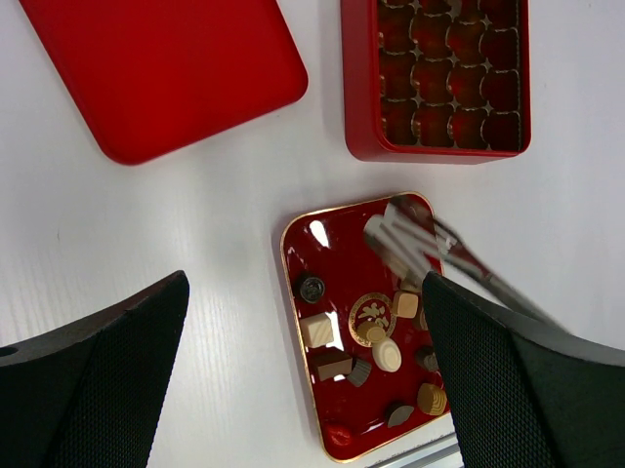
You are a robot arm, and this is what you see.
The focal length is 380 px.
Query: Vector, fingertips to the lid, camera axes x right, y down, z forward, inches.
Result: (-4.7, -5.9, 6.2)
